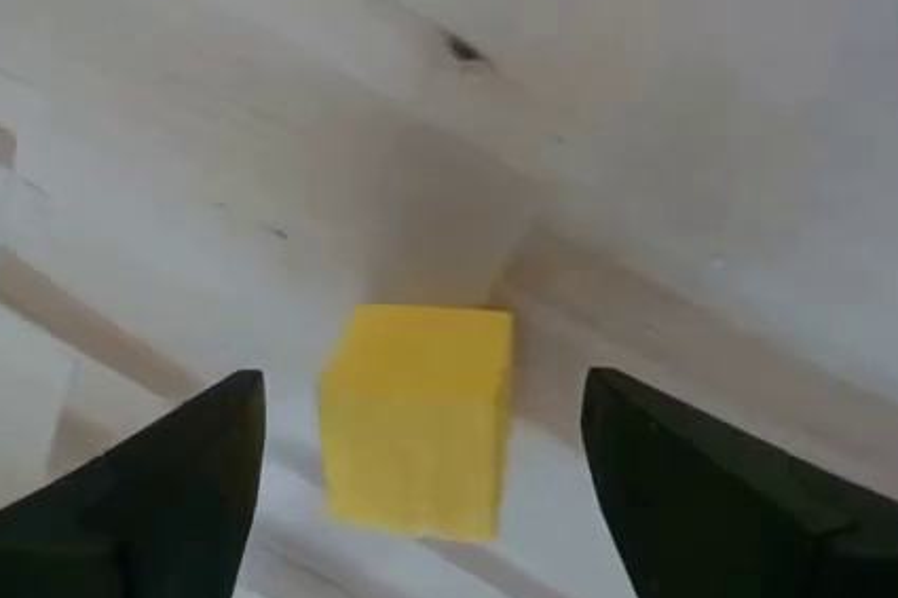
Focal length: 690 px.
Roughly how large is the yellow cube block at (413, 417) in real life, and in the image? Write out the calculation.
True size ≈ 3.9 cm
Endpoints: (408, 533), (418, 307)
Apparent size = √((418 - 408)² + (533 - 307)²) = 226 px
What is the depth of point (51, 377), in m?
0.17
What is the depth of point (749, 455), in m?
0.07
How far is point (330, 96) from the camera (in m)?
0.12
